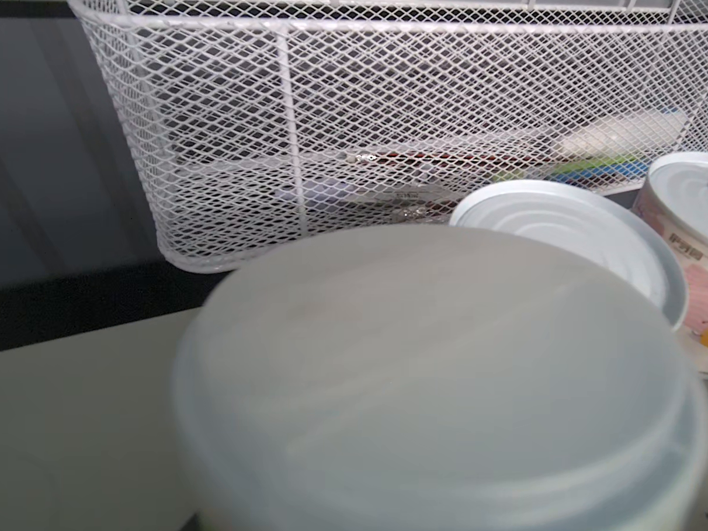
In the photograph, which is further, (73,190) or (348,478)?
(73,190)

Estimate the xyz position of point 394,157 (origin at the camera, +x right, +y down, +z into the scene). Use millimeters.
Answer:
(22, -54, 205)

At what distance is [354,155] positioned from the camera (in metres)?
0.196

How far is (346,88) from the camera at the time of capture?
17.1 centimetres

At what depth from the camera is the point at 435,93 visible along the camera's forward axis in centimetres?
18.7

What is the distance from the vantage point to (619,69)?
18.9 cm

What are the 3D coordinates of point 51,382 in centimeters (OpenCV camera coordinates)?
(-10.8, 3.9, 16.8)

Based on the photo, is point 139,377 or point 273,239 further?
point 273,239

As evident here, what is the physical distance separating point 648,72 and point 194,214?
25.5cm

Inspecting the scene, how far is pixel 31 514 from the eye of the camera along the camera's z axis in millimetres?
138

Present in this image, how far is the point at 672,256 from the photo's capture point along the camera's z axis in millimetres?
114

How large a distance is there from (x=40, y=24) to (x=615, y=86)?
0.319 meters

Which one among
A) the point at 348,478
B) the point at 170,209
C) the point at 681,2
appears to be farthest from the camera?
the point at 681,2

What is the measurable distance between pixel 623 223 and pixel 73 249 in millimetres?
360

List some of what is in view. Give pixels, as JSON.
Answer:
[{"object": "white-capped can", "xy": [435, 395]}]

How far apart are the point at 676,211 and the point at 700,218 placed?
0.011 m

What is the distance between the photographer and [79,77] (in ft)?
0.843

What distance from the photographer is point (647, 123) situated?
222 millimetres
